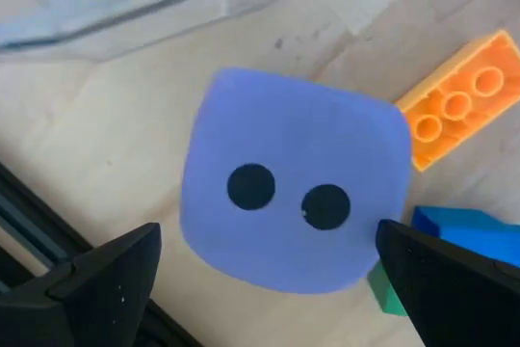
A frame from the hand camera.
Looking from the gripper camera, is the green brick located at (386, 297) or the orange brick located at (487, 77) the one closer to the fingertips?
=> The green brick
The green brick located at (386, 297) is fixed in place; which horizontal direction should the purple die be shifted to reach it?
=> Right
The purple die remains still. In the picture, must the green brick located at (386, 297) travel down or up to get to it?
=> Up
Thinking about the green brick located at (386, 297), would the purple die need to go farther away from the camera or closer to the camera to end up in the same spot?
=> Farther
